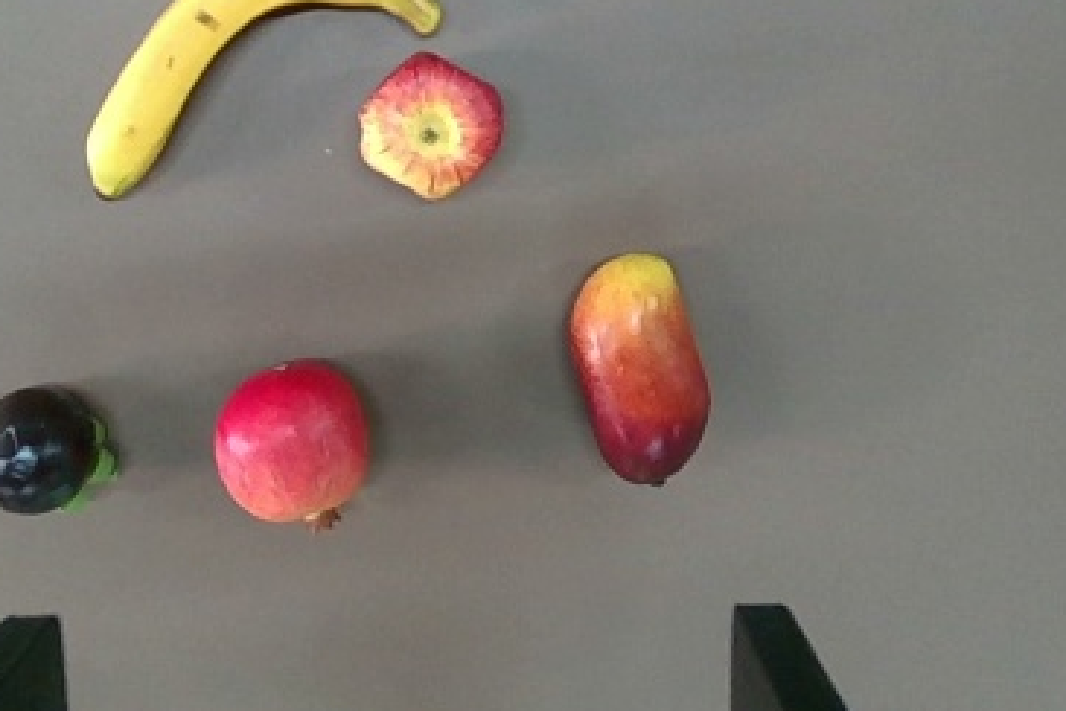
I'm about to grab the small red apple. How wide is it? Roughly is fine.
62 mm
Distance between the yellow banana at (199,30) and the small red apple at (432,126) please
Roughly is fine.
119 mm
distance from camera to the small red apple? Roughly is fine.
521 mm
